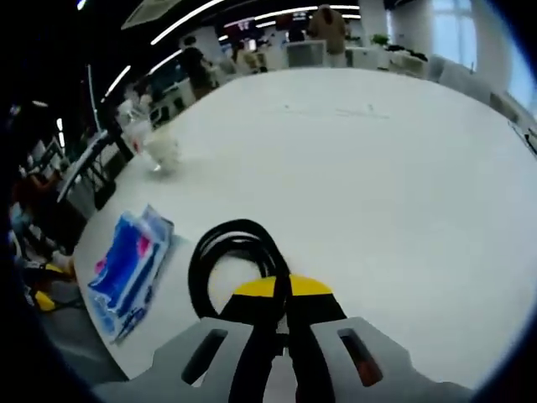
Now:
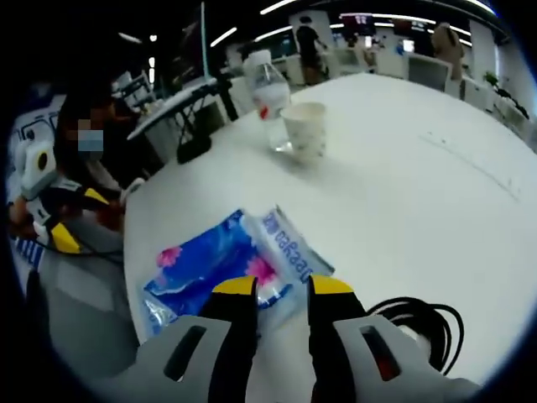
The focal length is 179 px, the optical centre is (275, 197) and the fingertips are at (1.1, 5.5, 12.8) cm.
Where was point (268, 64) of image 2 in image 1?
[130, 110]
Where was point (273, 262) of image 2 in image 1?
[147, 235]
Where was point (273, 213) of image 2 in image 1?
[146, 209]
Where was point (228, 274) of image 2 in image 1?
[126, 254]
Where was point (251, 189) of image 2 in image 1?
[139, 205]
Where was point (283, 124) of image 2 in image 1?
[146, 150]
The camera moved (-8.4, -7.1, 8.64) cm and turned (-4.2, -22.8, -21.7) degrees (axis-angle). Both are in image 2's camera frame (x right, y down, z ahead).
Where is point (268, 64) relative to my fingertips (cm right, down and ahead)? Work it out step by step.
Match in image 1: (130, 110)
Lens distortion: too large to triangulate
Depth by eye ~ 20.7 cm
Right of the camera ~ -1.1 cm
Down from the camera ~ -19.4 cm
From the fingertips = (right, down, depth) - fingertips = (-1.1, -19.4, 20.7) - (1.1, 5.5, 12.8) = (-2.2, -24.9, 7.9) cm
Between the fingers? no
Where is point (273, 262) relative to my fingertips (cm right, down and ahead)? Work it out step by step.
Match in image 1: (147, 235)
Lens distortion: large, but it has little effect on this depth
With the camera's turn undone = (147, 235) rotated by (4.2, 22.8, 21.7) degrees = (232, 187)
Parallax in y = 187 - 262 = -75 px
Pixels from centre = 187 - 197 = -10 px
Depth = (focal length * move down - pixels from centre * move ahead) / parallax = (179 * (-7.1) - (-10) * 8.64) / (-75) = (-1270.9 - (-86.4)) / (-75) = -1184.5 / (-75) = 15.8 cm
Right of the camera ~ -0.2 cm
Down from the camera ~ 6.0 cm
From the fingertips = (right, down, depth) - fingertips = (-0.2, 6.0, 15.8) - (1.1, 5.5, 12.8) = (-1.3, 0.5, 3.0) cm
Between the fingers? no
